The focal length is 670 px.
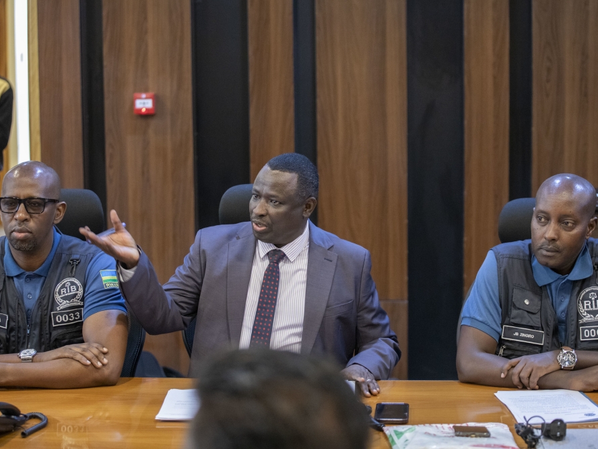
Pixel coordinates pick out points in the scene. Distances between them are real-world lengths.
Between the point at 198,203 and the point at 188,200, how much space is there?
9 centimetres

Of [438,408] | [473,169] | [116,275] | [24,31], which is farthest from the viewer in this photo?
[24,31]

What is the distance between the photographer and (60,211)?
2619 mm

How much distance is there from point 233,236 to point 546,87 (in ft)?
7.88

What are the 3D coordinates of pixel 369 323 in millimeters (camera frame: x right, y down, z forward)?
(266, 376, 2538)

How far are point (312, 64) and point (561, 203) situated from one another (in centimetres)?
216

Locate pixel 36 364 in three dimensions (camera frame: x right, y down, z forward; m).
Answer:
(-0.80, 0.43, 2.04)

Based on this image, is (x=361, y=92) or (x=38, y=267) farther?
(x=361, y=92)

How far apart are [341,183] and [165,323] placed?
6.69ft

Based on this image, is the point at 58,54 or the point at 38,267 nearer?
the point at 38,267

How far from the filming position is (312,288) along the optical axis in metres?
2.50

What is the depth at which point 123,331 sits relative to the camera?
89.8 inches

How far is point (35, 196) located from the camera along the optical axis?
246 cm

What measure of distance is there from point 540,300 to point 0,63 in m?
5.39

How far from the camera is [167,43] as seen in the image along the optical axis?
4.14 metres

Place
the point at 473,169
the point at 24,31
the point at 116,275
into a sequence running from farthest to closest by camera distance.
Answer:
1. the point at 24,31
2. the point at 473,169
3. the point at 116,275

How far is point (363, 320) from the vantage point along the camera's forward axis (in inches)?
99.8

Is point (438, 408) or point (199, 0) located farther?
point (199, 0)

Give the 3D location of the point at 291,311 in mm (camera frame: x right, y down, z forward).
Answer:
(-29, 324, 2492)

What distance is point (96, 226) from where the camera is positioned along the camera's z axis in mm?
2758

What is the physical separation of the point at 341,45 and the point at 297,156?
163 centimetres

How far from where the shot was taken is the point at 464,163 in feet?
13.5

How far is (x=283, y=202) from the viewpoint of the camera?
8.35 feet
